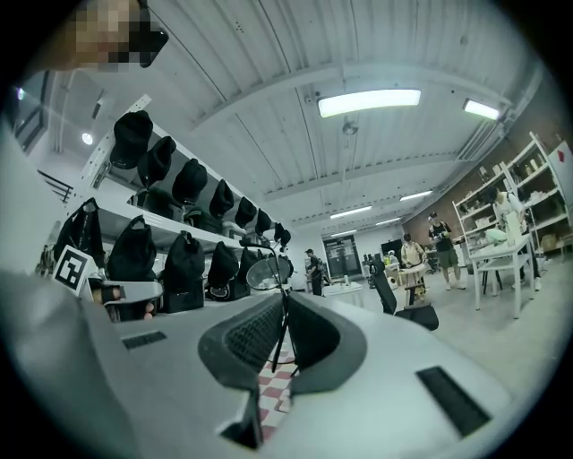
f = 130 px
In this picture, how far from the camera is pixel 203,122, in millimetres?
Approximately 1079 millimetres.
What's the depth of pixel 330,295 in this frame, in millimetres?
About 1886 millimetres from the camera.
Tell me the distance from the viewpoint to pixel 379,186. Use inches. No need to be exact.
That's 119 inches.
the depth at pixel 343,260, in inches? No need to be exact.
169 inches from the camera.
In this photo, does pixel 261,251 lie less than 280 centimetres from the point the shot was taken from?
yes
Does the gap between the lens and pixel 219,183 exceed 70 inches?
no
